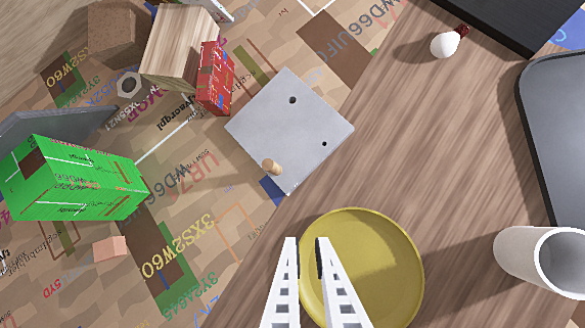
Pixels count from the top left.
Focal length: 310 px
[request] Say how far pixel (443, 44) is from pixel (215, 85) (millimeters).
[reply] ~263 mm
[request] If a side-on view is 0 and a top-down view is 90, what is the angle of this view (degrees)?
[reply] ~75°
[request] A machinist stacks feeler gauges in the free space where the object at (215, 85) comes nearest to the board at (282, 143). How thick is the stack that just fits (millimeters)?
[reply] ~11 mm
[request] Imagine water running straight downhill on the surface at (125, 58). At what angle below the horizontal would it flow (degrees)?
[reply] ~90°
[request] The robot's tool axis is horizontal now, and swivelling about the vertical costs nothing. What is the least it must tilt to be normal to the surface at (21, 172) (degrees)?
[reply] ~90°
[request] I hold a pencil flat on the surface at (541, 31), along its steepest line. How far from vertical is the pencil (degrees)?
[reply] ~90°
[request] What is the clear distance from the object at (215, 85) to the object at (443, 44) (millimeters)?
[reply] ~247 mm
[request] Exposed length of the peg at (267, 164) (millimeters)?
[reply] ~40 mm
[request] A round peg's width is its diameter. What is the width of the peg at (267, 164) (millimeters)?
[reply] ~14 mm
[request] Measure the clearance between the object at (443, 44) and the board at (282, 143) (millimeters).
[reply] ~124 mm
